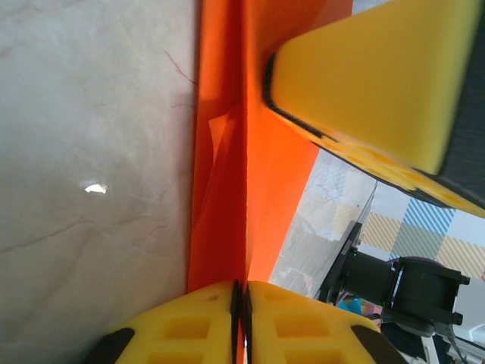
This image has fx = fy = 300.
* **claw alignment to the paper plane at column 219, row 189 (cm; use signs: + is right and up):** (-0.6, 3.6)
